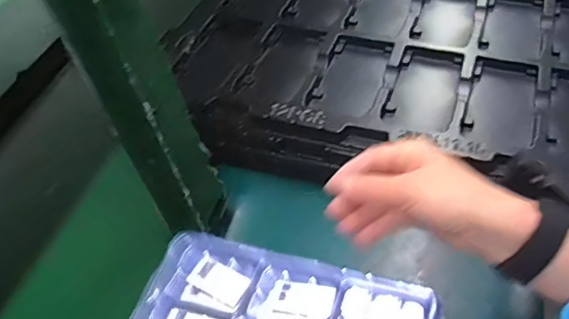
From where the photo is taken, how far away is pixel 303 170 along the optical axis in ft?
1.89

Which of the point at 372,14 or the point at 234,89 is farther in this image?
the point at 372,14

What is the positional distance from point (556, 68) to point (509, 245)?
31.7 cm

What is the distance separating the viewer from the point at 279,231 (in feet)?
1.80

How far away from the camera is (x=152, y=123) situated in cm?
41.3

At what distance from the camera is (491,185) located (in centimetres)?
36.0

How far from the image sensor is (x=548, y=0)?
0.64 metres

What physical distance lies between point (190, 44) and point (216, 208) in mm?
240

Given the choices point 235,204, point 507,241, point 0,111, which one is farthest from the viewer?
point 0,111

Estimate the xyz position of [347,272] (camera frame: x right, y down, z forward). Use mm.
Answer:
(47, 82, 387)

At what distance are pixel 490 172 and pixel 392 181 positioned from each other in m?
0.17

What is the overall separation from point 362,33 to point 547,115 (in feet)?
0.80

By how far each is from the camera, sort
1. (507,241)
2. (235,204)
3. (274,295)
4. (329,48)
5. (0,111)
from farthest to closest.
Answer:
(0,111)
(329,48)
(235,204)
(274,295)
(507,241)

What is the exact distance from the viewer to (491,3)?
671mm

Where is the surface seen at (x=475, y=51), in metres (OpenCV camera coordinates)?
(0.223, -0.125, 0.589)

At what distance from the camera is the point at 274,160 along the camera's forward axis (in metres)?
0.58

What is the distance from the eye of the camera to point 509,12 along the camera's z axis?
0.67m

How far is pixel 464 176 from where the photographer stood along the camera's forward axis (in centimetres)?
36.6

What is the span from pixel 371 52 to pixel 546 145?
9.22 inches

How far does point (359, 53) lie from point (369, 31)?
1.63 inches

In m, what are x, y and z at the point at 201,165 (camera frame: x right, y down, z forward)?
(-0.074, 0.005, 0.496)

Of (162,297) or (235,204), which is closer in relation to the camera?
(162,297)

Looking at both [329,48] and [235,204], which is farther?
[329,48]
